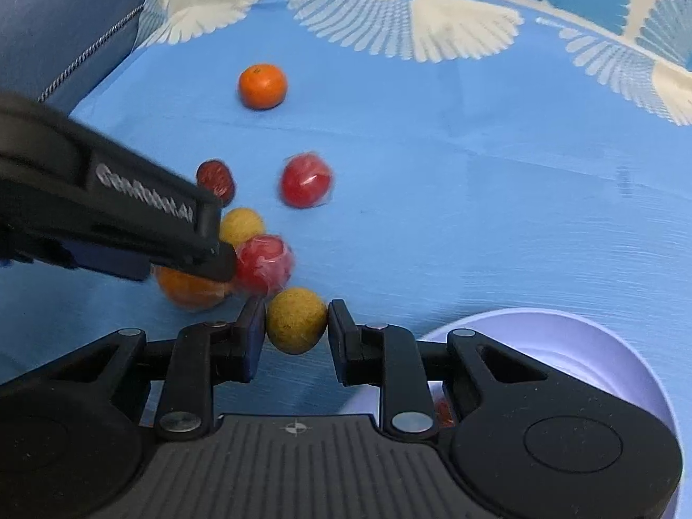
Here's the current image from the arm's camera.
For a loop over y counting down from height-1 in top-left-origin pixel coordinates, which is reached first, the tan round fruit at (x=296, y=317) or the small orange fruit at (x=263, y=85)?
The tan round fruit.
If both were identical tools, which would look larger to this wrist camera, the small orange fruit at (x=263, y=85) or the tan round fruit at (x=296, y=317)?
The tan round fruit.
